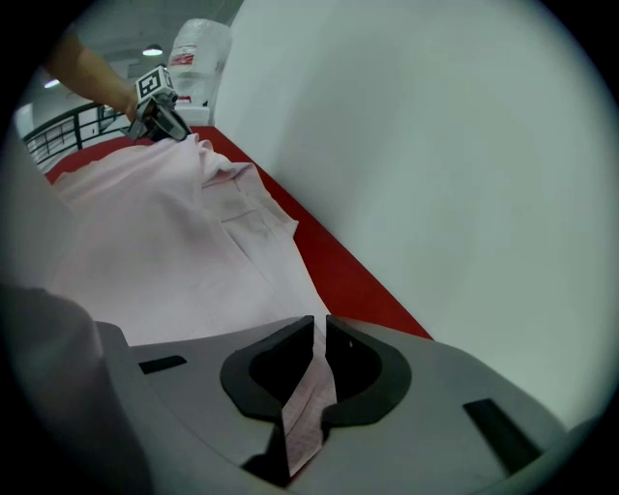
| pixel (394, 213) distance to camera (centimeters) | 16.3 |
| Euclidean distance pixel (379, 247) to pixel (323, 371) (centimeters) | 16.0 |
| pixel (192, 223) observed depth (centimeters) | 14.3 |
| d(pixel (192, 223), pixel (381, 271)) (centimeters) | 25.1 |
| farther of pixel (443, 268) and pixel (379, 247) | pixel (379, 247) |
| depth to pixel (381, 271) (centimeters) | 19.5 |
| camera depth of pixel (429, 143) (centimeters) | 11.1 |
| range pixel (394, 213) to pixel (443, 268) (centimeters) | 8.9 |
